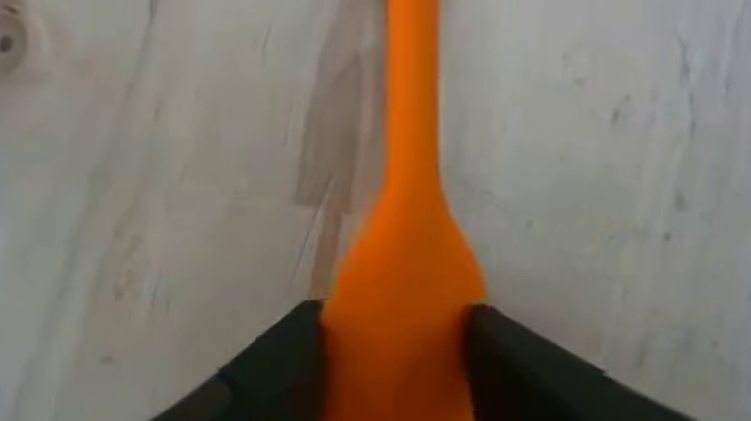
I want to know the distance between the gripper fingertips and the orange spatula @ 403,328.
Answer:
1.1 cm
